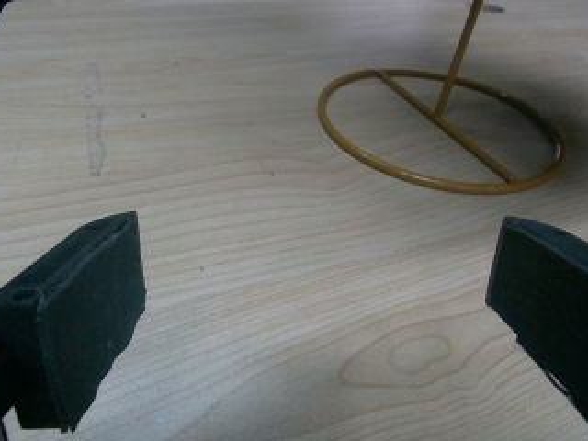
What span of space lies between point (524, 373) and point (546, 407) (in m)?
0.012

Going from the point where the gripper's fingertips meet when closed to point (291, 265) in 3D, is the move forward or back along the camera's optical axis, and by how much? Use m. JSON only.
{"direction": "forward", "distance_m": 0.057}

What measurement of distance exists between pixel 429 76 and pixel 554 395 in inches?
10.53

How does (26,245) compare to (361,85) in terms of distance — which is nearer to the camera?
(26,245)

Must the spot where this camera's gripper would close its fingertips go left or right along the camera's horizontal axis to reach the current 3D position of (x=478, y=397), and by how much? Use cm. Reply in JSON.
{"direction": "right", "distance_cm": 5.6}

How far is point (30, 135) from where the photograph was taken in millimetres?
227

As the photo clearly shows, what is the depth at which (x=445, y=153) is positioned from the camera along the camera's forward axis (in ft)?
0.817

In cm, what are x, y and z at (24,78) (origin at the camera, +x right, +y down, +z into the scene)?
(-19.7, -10.4, 28.2)

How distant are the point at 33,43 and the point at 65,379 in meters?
0.368

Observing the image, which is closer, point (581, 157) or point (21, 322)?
point (21, 322)

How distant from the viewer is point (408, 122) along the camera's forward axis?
10.84 inches

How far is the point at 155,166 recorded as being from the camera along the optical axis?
0.707ft

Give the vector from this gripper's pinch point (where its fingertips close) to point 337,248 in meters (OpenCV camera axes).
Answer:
(0.014, 0.005, 0.066)

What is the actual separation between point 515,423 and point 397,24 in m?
0.421

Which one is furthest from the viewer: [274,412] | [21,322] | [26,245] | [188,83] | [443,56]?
[443,56]

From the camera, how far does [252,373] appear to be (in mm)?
134

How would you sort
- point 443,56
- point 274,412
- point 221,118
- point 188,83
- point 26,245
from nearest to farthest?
1. point 274,412
2. point 26,245
3. point 221,118
4. point 188,83
5. point 443,56

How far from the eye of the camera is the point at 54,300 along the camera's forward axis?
6.2 centimetres

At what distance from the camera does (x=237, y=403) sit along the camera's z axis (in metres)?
0.126

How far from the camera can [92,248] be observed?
7.5cm

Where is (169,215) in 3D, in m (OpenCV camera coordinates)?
(-0.059, -0.002, 0.187)

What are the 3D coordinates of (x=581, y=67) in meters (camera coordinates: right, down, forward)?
(0.274, -0.146, 0.388)

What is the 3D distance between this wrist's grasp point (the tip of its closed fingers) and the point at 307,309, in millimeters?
49

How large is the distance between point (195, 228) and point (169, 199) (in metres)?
0.026

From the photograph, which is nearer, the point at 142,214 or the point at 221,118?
the point at 142,214

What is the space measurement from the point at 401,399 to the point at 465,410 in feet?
0.068

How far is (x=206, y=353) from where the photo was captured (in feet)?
0.450
